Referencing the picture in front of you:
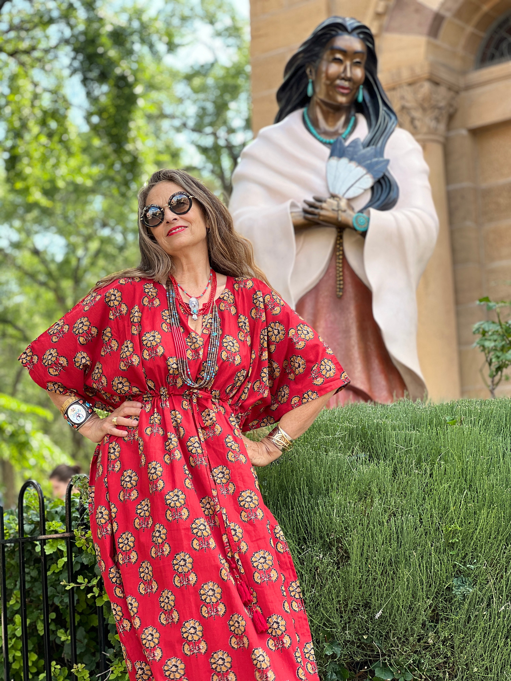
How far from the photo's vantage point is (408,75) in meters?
8.16

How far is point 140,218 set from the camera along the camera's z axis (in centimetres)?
304

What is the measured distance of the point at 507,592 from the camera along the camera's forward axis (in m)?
3.19

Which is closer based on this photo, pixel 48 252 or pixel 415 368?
pixel 415 368

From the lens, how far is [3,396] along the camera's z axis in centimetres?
1339

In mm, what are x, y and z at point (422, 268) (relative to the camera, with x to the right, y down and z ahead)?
(1102, -475, 5562)

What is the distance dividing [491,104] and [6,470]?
1856 centimetres

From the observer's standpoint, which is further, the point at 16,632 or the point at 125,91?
the point at 125,91

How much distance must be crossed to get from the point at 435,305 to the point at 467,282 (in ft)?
1.87

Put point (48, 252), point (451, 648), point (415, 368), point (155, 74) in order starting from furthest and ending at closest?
point (48, 252)
point (155, 74)
point (415, 368)
point (451, 648)

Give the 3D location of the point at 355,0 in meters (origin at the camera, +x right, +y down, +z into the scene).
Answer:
(1.02, -3.48, 8.64)

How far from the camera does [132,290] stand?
291 cm

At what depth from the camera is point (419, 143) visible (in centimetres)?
828

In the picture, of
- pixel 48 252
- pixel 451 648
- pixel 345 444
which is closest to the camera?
pixel 451 648

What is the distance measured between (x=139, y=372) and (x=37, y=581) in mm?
1783

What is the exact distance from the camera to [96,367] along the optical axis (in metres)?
2.94

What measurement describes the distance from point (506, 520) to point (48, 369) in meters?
1.86

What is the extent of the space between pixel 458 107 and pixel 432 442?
220 inches

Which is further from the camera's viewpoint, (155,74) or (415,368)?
(155,74)

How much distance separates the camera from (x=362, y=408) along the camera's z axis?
4250 millimetres

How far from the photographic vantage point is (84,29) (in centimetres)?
1195

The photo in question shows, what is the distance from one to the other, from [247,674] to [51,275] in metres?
19.3

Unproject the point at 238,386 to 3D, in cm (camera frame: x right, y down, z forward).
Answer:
(-6, 16, 292)
